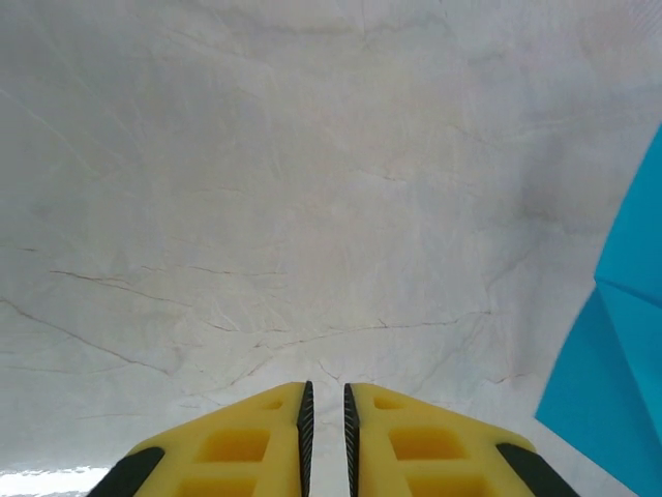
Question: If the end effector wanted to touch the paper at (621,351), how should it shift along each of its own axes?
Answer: right: 6.1 inches, then down: 2.7 inches, then forward: 3.8 inches

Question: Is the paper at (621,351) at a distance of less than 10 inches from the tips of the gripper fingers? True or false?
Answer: true

